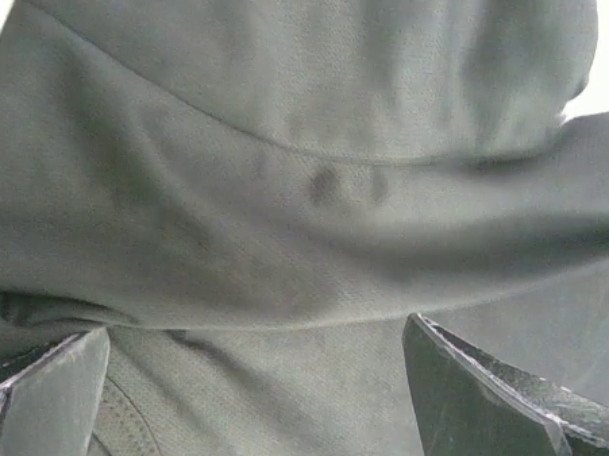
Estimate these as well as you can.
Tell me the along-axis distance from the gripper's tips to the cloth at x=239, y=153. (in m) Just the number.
0.04
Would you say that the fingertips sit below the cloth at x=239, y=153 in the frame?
yes
